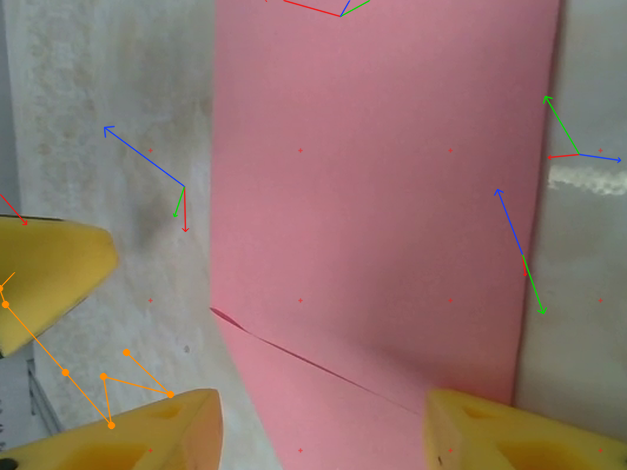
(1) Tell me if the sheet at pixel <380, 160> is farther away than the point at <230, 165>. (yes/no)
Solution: No.
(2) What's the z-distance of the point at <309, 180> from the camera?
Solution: Maybe 123 millimeters.
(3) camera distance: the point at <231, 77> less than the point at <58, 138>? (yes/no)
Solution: Yes.
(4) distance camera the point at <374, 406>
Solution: The point at <374, 406> sits about 112 millimeters away.
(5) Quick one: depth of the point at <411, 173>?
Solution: About 97 millimeters.
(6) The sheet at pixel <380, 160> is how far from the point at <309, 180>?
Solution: About 25 millimeters.
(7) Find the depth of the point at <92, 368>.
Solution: The depth is 328 millimeters.
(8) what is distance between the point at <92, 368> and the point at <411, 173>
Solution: About 310 millimeters apart.
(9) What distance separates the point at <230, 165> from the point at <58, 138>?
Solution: Looks like 253 millimeters.
